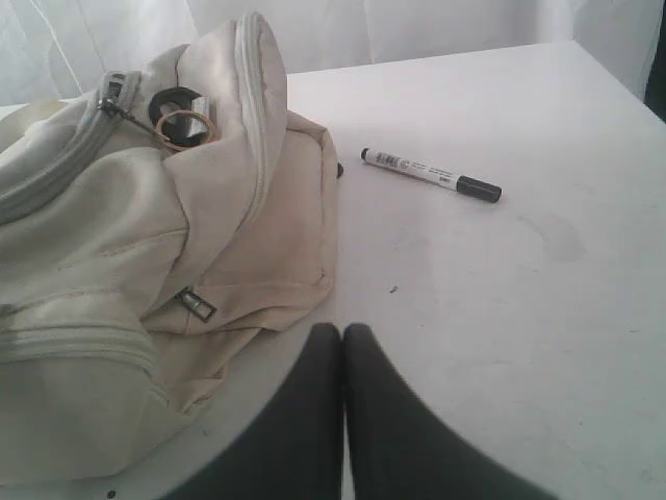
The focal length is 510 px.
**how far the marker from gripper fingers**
Around 34.5 cm.

